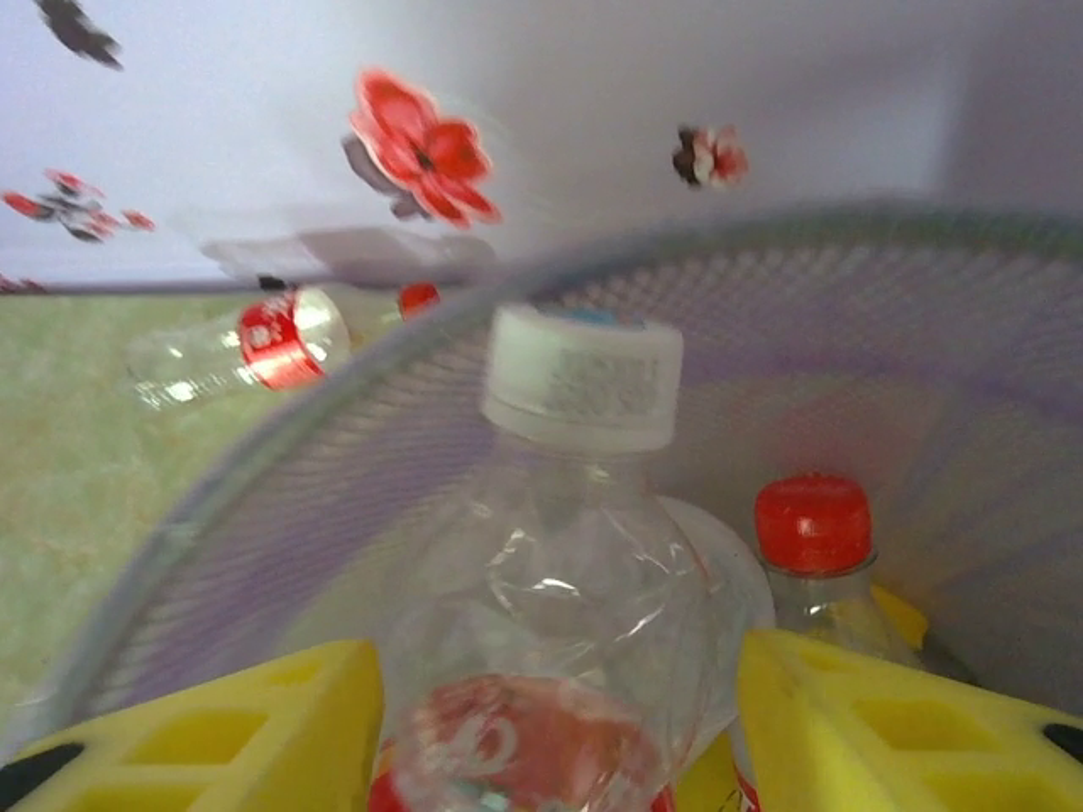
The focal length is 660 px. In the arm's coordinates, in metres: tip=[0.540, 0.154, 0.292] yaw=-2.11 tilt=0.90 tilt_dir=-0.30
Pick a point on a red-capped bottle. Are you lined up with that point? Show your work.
Red-capped bottle: pixel (813, 526)
Where the gripper would land if lowered vertically: (602, 672)
Error right in the image ≈ 0.044 m
Error up in the image ≈ 0.037 m
Image right, in the arm's axes = (cos(yaw), sin(yaw)) = (cos(-2.11), sin(-2.11)) = (-0.513, -0.858)
Image up, in the arm's axes = (-sin(yaw), cos(yaw)) = (0.858, -0.513)
Move = error right × image right + error up × image up = 0.044 × (-0.513, -0.858) + 0.037 × (0.858, -0.513) = (0.009, -0.057) m
Goal = tip + move = (0.540, 0.154) + (0.009, -0.057) = (0.549, 0.097) m
Distance to move = √(0.009² + (-0.057)²) = 0.058 m
Lined up (within 0.02 m)? 0.058 ≥ 0.02, so no
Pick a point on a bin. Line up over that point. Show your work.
Bin: pixel (948, 374)
Where the gripper would land if lowered vertically: (602, 672)
Error right in the image ≈ 0.068 m
Error up in the image ≈ 0.051 m
Image right, in the arm's axes = (cos(yaw), sin(yaw)) = (cos(-2.11), sin(-2.11)) = (-0.513, -0.858)
Image up, in the arm's axes = (-sin(yaw), cos(yaw)) = (0.858, -0.513)
Move = error right × image right + error up × image up = 0.068 × (-0.513, -0.858) + 0.051 × (0.858, -0.513) = (0.009, -0.085) m
Goal = tip + move = (0.540, 0.154) + (0.009, -0.085) = (0.549, 0.069) m
Distance to move = √(0.009² + (-0.085)²) = 0.085 m
Already lined up (within 0.02 m)? 0.085 ≥ 0.02, so no
